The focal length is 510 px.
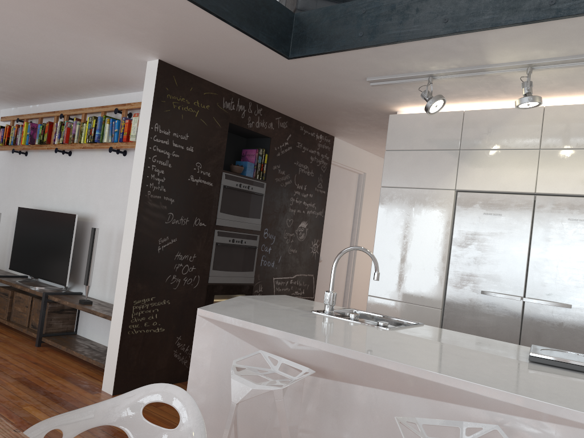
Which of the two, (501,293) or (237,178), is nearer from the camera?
(501,293)

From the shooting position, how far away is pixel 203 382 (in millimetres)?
2613

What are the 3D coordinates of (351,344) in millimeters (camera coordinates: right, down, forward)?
(258, 543, 2192)

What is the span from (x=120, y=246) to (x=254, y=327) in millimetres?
2726

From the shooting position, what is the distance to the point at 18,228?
5583 mm

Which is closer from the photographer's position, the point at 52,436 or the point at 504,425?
the point at 504,425

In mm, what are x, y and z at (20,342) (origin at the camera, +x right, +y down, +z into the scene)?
(-2577, 1173, 4806)

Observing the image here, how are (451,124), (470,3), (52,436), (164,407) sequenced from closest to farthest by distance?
(470,3)
(52,436)
(164,407)
(451,124)

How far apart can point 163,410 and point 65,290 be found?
2.25 meters

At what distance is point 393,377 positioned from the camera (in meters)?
2.00

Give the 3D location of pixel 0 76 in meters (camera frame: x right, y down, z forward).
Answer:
(-2.83, -1.38, 4.91)

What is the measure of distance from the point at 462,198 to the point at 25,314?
14.1 ft

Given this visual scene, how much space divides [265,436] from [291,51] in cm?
237

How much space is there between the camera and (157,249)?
154 inches

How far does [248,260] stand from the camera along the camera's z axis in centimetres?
474

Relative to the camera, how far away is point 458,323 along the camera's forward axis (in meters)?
3.75

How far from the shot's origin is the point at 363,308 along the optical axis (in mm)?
6586

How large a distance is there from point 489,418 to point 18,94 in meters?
5.73

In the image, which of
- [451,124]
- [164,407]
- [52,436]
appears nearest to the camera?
[52,436]

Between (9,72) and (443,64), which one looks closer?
(443,64)

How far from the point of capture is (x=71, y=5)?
3.00 metres

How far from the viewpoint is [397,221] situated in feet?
13.5

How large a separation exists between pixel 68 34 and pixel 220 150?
143 cm
